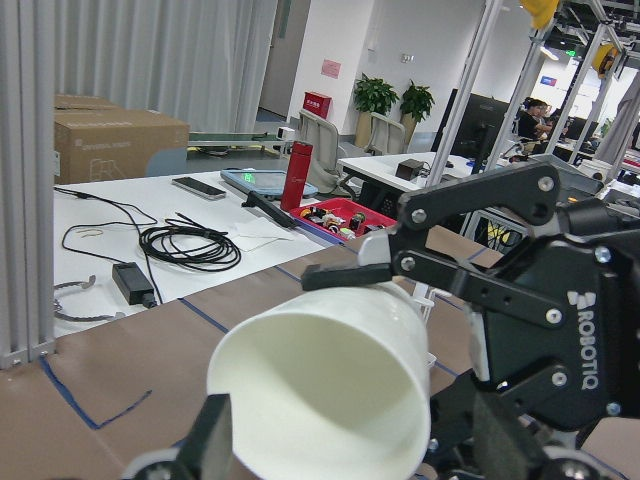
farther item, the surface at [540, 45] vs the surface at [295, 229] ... the surface at [540, 45]
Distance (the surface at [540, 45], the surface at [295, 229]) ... 122.1 centimeters
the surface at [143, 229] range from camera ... 112.8 centimeters
